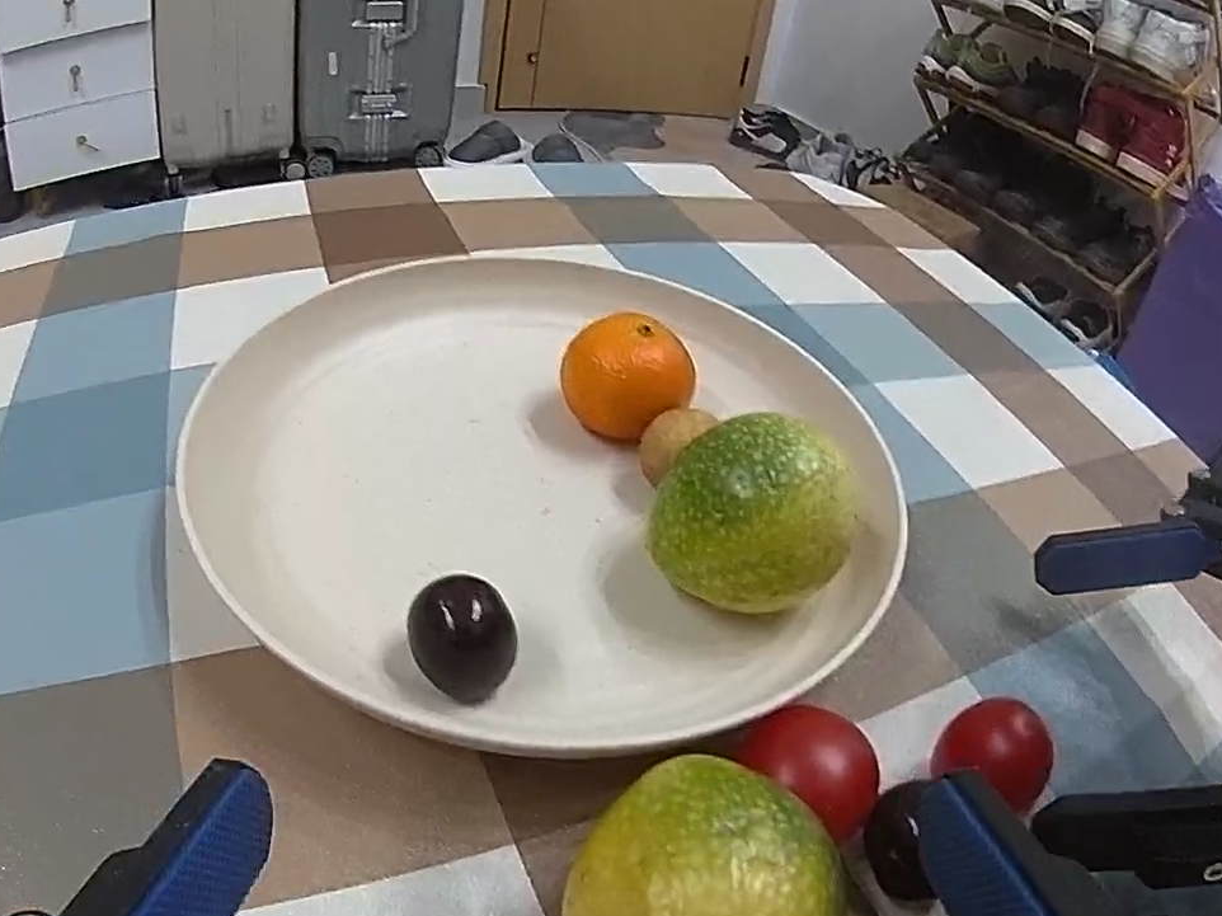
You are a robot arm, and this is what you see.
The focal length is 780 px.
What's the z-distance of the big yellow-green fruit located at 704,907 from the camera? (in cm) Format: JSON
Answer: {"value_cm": 10.2}
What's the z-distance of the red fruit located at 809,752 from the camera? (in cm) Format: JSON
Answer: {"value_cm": 14.3}
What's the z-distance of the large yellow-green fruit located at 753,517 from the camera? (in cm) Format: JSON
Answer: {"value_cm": 16.8}
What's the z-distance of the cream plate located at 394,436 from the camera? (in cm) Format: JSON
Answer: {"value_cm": 22.8}
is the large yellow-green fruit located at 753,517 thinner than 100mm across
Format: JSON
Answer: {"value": true}
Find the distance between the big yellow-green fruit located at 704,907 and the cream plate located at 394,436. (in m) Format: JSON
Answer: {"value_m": 0.169}
